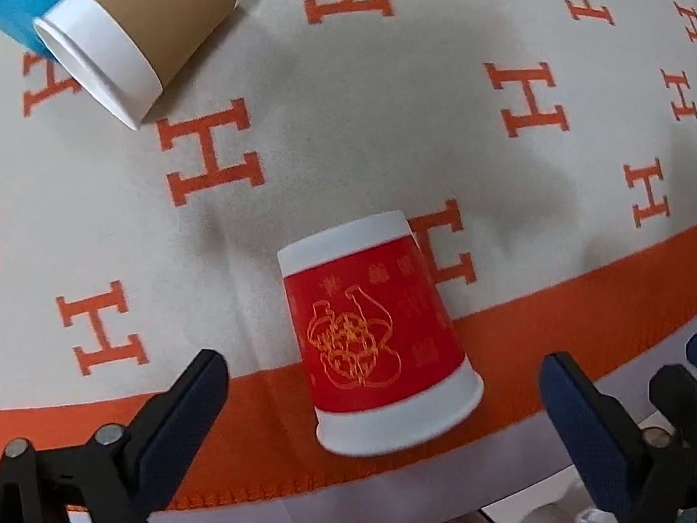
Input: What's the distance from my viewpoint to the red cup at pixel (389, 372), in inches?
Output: 4.7 in
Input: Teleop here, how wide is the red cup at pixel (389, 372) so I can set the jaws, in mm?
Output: 54 mm
